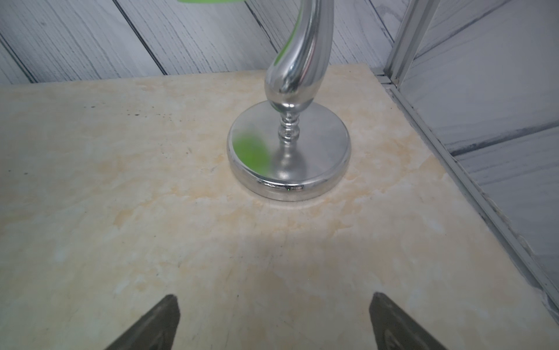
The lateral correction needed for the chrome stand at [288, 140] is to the right.
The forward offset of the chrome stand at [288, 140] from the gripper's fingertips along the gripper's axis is 6 in.
